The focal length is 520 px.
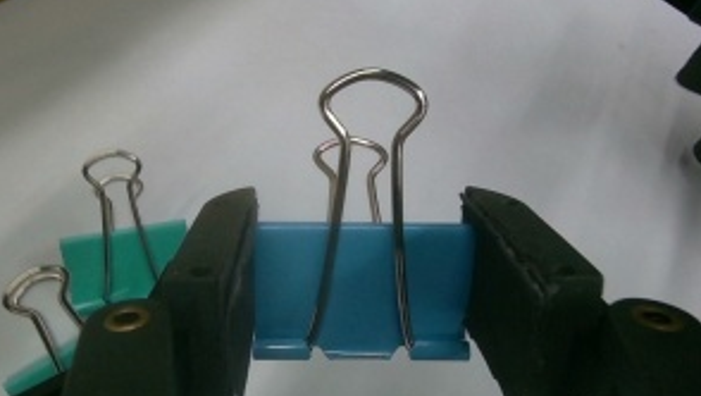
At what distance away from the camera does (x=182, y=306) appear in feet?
0.225

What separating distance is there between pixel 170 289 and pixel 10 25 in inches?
8.67

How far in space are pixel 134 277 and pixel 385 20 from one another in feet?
0.665

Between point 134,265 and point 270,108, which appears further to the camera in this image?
point 270,108

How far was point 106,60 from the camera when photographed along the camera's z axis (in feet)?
0.748

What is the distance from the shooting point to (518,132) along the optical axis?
28.1 centimetres

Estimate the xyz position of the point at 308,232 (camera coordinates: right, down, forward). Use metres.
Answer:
(-0.008, 0.006, 0.092)

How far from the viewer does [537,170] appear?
10.67 inches

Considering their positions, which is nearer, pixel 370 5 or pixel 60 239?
pixel 60 239

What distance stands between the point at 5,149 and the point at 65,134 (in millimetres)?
22

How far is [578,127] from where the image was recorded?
29.7cm

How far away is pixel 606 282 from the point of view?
0.248 m

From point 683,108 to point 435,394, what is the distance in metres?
0.254

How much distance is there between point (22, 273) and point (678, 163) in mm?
330

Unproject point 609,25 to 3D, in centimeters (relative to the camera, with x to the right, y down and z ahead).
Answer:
(17.1, -11.5, 35.7)

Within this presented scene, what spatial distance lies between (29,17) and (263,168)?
0.131 metres

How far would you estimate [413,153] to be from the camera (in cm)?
25.3

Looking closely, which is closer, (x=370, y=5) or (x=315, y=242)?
(x=315, y=242)

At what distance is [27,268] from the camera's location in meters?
0.174

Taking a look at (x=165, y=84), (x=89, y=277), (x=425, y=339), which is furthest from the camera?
(x=165, y=84)

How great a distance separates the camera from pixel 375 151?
9.66 inches

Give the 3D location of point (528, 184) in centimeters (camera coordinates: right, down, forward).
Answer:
(8.7, -0.6, 26.4)

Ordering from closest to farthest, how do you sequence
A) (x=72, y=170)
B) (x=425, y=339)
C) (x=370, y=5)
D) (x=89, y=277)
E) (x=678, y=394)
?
1. (x=678, y=394)
2. (x=425, y=339)
3. (x=89, y=277)
4. (x=72, y=170)
5. (x=370, y=5)
